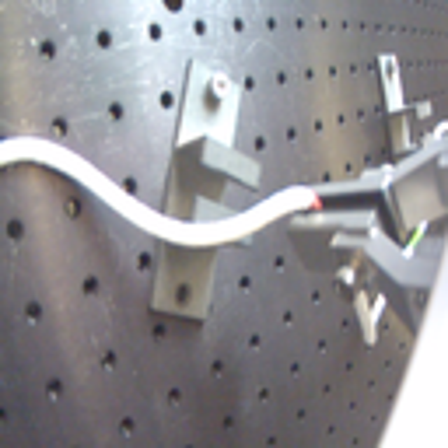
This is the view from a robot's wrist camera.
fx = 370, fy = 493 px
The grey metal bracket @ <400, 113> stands 1.1 inches high.
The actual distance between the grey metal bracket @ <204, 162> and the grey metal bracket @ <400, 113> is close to 7.5 inches.
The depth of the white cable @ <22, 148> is 4.6 inches.
